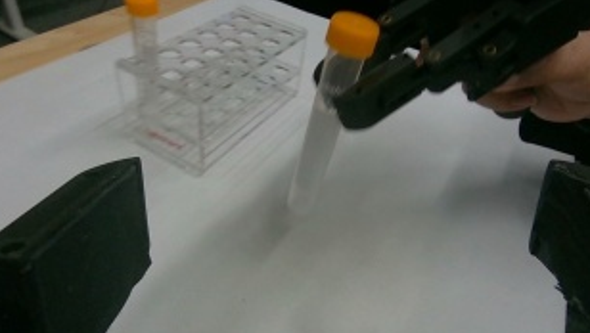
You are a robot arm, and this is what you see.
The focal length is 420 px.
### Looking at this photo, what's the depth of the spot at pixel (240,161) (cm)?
34.8

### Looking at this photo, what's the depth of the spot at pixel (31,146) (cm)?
33.2

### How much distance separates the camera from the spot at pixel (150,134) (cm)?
33.8

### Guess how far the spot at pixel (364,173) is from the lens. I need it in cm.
35.6

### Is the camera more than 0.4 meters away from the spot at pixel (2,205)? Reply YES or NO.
NO

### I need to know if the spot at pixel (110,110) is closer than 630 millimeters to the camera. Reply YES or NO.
YES

